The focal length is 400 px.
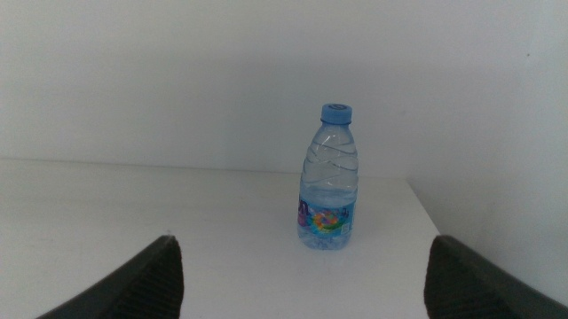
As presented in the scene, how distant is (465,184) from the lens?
678mm

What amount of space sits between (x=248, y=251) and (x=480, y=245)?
17.86 inches

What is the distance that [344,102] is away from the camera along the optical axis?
620mm

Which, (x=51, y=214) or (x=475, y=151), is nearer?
(x=51, y=214)

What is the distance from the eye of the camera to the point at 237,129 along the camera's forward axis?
0.636 meters

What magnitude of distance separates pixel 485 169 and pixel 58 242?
2.059 ft

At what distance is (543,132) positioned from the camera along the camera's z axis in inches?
21.55

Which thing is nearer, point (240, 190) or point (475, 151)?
point (240, 190)

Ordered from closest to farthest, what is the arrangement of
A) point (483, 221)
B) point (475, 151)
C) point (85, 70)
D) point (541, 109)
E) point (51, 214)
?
point (51, 214) → point (541, 109) → point (85, 70) → point (475, 151) → point (483, 221)

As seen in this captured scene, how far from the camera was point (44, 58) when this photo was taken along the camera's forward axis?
1.917 feet

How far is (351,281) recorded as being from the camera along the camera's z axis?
43.0cm

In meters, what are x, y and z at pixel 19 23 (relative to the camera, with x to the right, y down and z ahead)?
(-0.372, -0.191, 0.563)

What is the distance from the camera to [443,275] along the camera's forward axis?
0.107 m

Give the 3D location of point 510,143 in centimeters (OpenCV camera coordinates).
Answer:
(35.2, -2.5, 62.7)

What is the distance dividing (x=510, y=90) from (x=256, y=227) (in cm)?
43.6

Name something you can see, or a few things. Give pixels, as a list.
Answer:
- water bottle (328, 181)

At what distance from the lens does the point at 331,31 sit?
1.894ft

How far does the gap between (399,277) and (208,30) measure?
414mm
